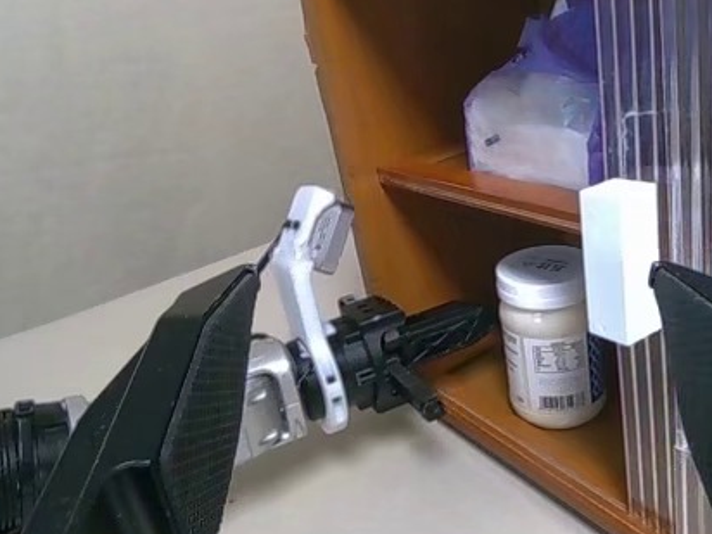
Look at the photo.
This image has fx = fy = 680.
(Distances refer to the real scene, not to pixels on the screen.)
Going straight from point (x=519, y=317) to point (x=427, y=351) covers six centimetres.
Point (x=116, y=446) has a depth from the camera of seven centimetres.
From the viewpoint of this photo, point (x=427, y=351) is thirty-eight centimetres away.
